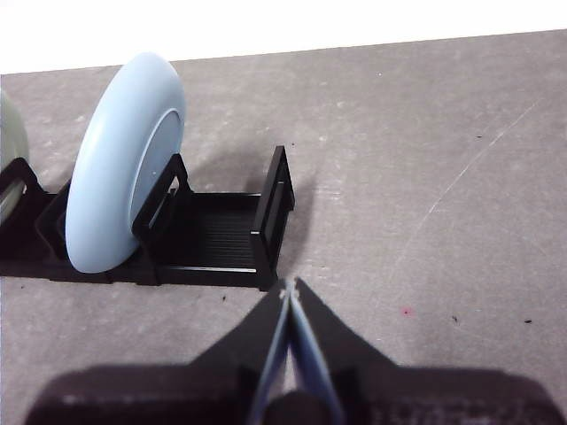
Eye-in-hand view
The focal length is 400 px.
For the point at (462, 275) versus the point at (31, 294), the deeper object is the point at (31, 294).
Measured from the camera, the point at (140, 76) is 29 cm away.
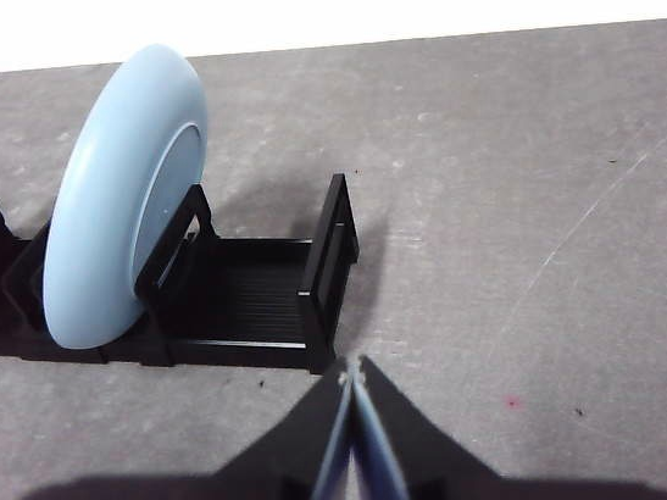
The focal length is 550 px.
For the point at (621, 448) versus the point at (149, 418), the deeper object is the point at (149, 418).
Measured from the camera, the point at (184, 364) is 39 cm away.
